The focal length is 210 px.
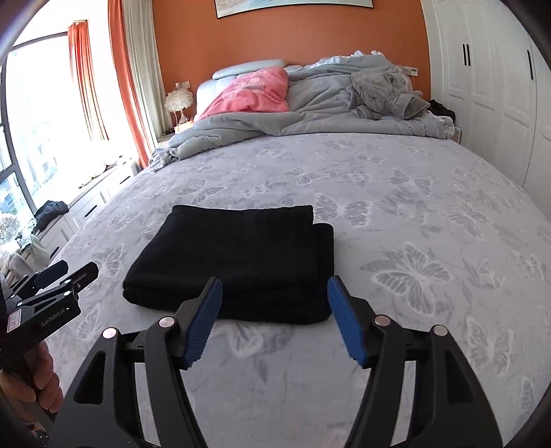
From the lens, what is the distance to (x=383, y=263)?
292mm

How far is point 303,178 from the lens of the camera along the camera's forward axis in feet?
1.817

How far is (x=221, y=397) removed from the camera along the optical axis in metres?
0.170

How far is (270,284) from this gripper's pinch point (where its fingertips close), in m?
0.112

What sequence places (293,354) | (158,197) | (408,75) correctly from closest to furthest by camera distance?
(293,354) → (158,197) → (408,75)

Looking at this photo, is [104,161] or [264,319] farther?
[104,161]

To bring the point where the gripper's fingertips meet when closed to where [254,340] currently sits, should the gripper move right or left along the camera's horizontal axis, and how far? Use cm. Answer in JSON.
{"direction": "left", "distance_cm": 2.5}

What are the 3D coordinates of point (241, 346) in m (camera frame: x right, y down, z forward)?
(-0.040, 0.148, 0.224)

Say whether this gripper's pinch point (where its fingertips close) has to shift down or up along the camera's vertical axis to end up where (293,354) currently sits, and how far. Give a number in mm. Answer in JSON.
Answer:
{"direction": "down", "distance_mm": 113}

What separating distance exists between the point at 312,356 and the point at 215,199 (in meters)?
0.426

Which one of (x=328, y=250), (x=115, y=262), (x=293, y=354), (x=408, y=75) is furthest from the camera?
(x=408, y=75)

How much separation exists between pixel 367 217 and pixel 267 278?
254mm

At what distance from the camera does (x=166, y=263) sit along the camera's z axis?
280 millimetres

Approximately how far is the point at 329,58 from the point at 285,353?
1.876 metres

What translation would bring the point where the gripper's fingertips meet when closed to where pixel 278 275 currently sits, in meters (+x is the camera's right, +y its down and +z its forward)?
(0.004, 0.022, 0.111)

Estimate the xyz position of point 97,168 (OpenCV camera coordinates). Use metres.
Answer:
(-1.500, -0.476, 1.294)

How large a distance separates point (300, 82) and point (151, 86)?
1504mm

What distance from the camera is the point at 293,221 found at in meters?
0.315

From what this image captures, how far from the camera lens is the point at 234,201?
0.498 metres

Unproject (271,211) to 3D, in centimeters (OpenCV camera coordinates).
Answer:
(-0.5, -2.0, 34.6)

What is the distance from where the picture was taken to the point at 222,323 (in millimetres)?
252

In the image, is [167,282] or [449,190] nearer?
[167,282]

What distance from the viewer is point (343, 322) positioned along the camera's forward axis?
0.290 ft

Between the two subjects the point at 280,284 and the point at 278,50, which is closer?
the point at 280,284

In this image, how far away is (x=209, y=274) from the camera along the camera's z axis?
26.0 cm

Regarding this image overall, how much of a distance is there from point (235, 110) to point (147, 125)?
1.101 metres

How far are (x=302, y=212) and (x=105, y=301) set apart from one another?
0.394m
